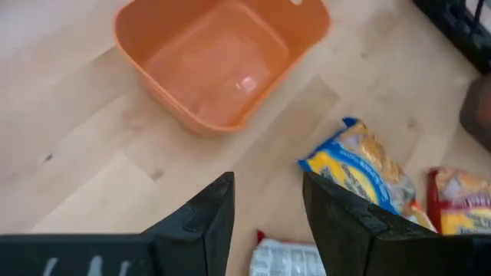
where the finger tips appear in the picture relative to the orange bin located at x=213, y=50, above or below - below
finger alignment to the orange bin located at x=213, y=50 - left: 5.3 centimeters and up: 5.6 centimeters
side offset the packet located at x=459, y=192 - right: 27.8 centimeters
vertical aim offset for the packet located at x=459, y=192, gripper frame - down: 12.5 centimeters
